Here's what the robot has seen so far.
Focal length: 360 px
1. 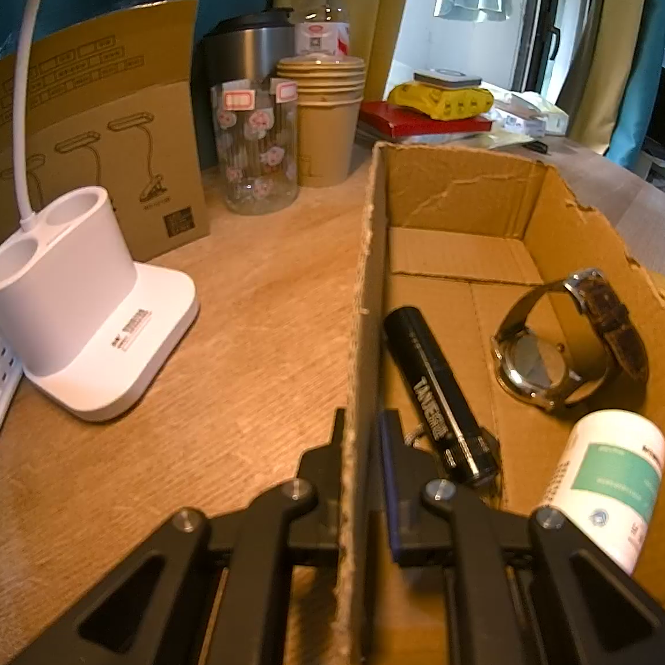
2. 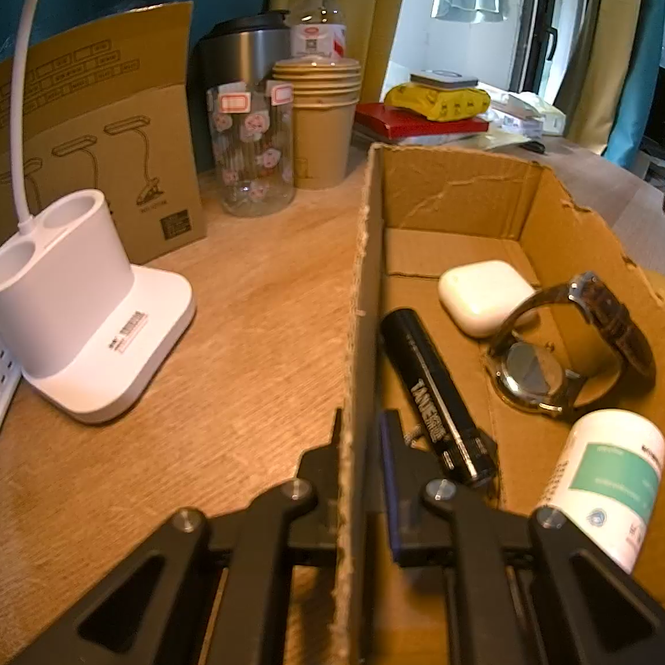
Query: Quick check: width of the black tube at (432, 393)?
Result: 1.8cm
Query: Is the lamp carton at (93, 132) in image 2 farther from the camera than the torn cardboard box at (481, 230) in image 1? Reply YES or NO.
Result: NO
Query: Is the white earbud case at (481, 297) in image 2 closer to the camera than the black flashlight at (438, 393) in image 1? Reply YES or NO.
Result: NO
